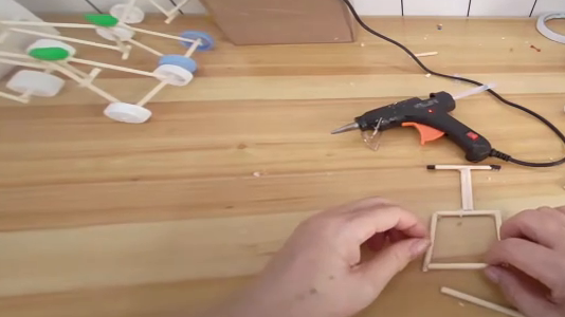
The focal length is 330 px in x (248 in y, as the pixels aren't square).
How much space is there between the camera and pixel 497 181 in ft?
0.85

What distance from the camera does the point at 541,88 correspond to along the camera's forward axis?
11.58 inches

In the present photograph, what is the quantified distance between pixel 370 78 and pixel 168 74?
0.21 m

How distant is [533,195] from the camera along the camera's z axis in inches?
9.43

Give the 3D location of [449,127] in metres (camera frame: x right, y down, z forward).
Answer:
(0.141, -0.032, 0.283)

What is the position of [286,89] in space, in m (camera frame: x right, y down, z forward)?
(0.000, -0.100, 0.404)

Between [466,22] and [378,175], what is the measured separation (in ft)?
1.08

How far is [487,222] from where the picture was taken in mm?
243

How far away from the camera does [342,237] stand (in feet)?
0.67

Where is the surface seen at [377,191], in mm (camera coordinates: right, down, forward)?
(75, 41, 297)

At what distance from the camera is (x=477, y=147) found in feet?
0.84

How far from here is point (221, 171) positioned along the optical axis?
36.3 centimetres

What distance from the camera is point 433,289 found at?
0.785ft

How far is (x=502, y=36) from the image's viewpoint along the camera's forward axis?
0.35 m

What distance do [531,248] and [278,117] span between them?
28.6 centimetres

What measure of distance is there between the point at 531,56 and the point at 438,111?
0.19 metres
